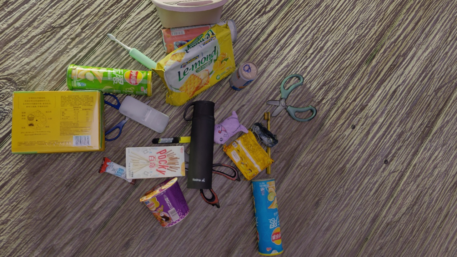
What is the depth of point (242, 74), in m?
0.915
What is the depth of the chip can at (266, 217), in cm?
94.2
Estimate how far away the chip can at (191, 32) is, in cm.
96.0
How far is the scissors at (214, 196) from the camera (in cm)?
94.4
